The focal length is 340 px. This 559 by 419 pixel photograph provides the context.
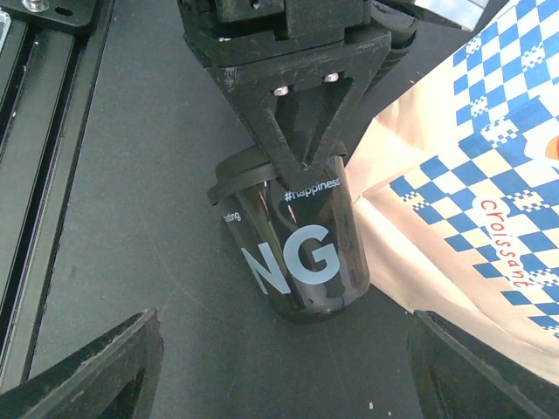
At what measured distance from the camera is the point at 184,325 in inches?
8.82

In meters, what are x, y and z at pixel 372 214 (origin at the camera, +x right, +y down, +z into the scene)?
(0.062, 0.002, 0.220)

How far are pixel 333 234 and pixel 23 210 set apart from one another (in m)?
0.189

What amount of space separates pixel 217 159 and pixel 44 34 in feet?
0.506

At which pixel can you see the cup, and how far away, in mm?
(307, 253), 173 mm

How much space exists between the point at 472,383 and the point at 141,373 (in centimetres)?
7.2

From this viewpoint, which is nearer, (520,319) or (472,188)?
(472,188)

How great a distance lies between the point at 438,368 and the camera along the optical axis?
7.7 cm

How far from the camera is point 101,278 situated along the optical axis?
0.704ft

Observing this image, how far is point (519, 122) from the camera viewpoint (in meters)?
0.129

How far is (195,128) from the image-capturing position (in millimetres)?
272

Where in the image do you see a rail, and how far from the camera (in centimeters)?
(35, 175), 21.8 centimeters

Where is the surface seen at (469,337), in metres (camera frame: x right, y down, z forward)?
(0.043, 0.028, 0.075)

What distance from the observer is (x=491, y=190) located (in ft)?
0.517

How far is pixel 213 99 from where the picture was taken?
286 millimetres

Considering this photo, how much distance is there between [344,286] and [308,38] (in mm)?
121

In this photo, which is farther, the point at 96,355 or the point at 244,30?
the point at 244,30

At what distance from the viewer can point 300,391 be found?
239 mm

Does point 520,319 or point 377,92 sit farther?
point 377,92
